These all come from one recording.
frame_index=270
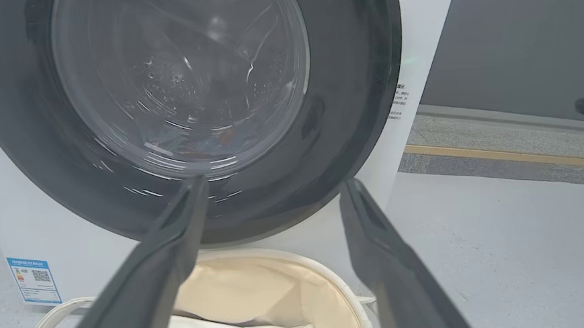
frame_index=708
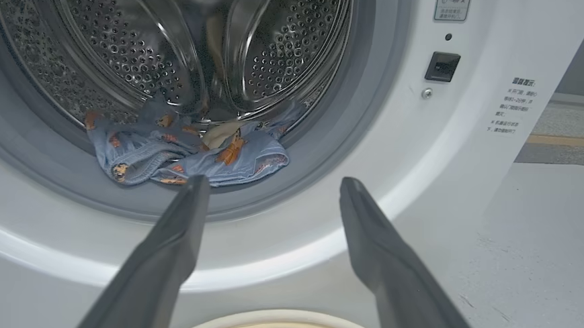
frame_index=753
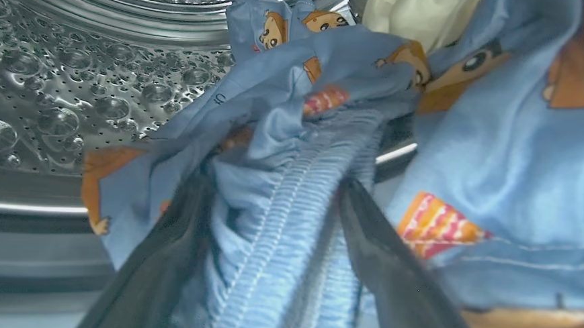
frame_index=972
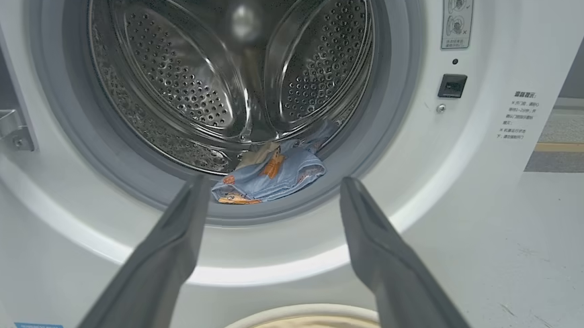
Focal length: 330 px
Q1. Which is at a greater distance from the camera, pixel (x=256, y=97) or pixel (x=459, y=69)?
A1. pixel (x=256, y=97)

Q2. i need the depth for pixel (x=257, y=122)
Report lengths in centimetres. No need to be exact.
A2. around 77 centimetres

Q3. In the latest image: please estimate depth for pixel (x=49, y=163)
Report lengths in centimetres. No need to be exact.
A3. around 35 centimetres

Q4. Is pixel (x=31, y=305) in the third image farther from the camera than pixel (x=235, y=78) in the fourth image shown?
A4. no

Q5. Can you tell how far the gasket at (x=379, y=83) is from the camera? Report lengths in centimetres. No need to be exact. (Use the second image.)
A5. around 28 centimetres

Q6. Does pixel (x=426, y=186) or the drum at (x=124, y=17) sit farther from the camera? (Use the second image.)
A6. the drum at (x=124, y=17)

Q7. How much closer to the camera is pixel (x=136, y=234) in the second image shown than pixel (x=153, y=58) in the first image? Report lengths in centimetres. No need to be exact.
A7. 11 centimetres

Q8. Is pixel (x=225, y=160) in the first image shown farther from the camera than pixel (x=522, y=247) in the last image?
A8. no

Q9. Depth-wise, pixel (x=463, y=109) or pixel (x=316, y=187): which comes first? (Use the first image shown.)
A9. pixel (x=316, y=187)

